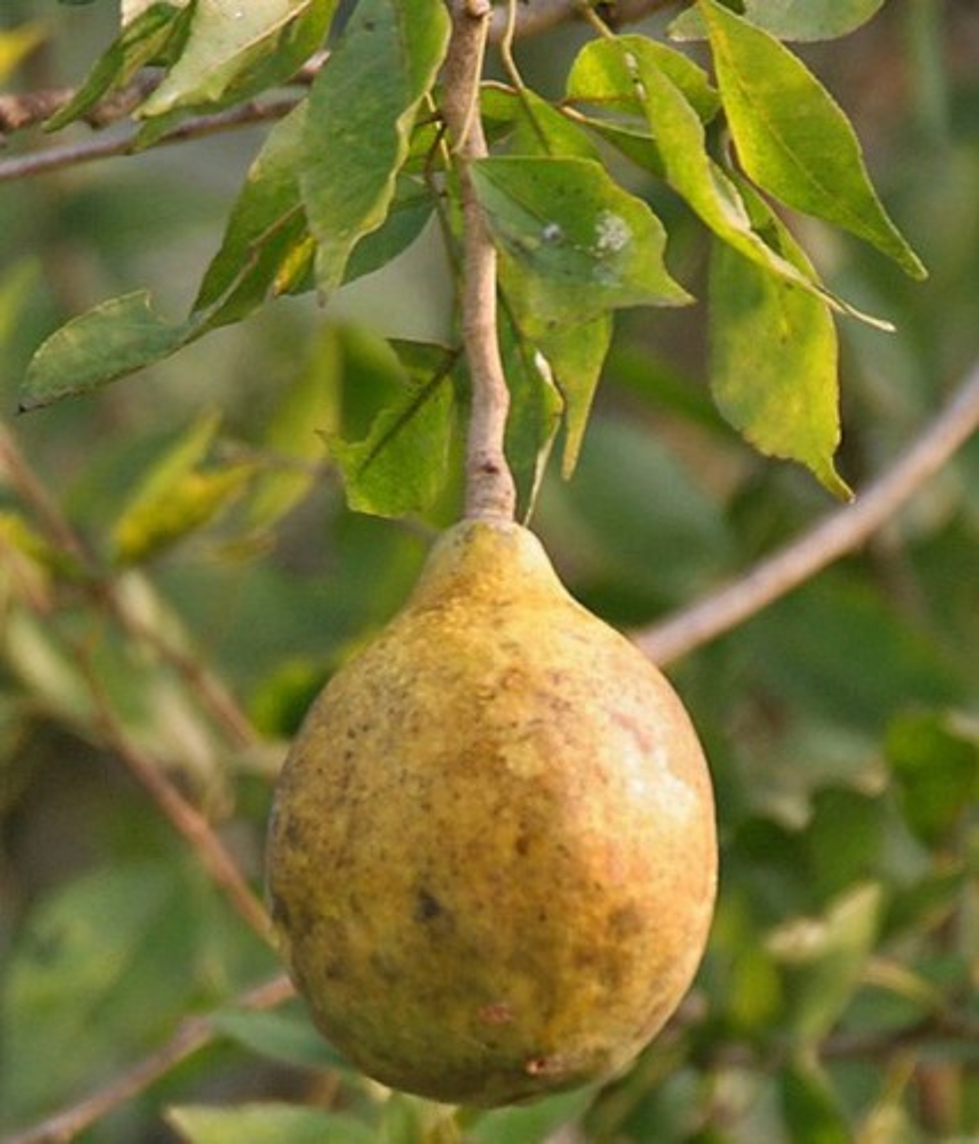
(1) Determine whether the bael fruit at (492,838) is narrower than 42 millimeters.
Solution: no
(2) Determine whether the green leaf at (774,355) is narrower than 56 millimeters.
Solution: yes
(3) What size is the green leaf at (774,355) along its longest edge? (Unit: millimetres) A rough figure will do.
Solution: 58
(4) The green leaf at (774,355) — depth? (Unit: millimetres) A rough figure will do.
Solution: 836
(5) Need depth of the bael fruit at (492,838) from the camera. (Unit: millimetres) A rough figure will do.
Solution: 744
